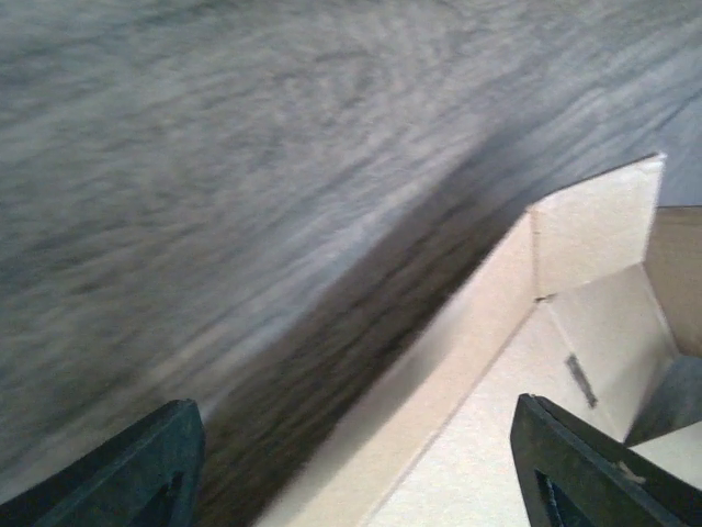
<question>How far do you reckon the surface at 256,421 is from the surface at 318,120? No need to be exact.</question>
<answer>I'd say 8cm.</answer>
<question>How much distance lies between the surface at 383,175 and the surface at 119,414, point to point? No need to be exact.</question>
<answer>Close to 9cm.</answer>
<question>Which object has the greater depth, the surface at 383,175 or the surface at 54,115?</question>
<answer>The surface at 383,175 is farther.</answer>
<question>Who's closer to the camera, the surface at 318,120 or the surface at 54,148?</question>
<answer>The surface at 54,148 is closest.</answer>
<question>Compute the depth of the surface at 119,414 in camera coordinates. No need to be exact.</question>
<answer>I'd estimate 9cm.</answer>
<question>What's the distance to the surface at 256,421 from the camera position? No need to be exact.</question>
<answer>Roughly 11cm from the viewpoint.</answer>
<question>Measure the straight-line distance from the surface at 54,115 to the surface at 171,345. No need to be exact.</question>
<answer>~5cm</answer>
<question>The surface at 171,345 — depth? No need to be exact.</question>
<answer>It's about 10cm away.</answer>
